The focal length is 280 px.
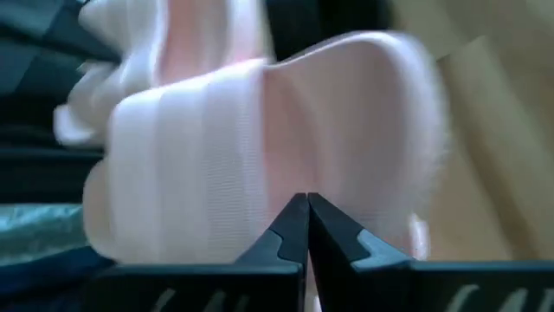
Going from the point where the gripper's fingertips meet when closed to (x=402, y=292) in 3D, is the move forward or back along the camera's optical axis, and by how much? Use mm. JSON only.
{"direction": "back", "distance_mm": 71}

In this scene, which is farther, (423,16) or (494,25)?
(423,16)

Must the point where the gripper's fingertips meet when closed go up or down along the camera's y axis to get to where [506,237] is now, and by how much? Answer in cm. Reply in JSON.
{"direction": "down", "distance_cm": 3.9}

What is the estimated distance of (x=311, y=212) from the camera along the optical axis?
0.088 meters

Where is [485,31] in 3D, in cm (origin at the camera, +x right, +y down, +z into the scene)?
(15.9, -9.8, 21.7)

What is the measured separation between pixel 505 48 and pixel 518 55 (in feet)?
0.035

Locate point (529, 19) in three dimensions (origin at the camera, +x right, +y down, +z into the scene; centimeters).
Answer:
(17.8, -9.9, 20.1)

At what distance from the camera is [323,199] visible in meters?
0.097

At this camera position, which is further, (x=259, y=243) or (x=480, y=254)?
(x=480, y=254)

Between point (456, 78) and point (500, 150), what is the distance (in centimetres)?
6.6

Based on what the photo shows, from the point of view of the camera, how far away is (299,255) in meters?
0.061

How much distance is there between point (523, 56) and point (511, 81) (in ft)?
0.061

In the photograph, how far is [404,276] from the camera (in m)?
0.037

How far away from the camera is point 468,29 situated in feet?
0.734

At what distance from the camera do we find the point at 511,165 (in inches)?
7.91

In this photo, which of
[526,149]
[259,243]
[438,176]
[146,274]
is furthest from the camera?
[438,176]

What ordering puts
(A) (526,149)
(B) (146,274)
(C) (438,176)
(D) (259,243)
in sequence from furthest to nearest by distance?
(C) (438,176)
(A) (526,149)
(D) (259,243)
(B) (146,274)

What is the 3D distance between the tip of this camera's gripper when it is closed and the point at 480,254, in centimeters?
17.8

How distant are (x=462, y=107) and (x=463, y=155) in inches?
1.51

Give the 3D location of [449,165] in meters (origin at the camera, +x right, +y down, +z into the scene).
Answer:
(0.135, 0.007, 0.225)

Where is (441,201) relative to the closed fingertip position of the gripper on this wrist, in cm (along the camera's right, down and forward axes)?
(11.9, 1.8, 11.8)

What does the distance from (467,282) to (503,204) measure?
218 millimetres

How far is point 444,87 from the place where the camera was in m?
0.232

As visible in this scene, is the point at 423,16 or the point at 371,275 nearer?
the point at 371,275

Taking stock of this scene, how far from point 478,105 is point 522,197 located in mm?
73

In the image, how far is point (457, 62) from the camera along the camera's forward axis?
8.93 inches

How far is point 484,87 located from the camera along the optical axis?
0.214 meters
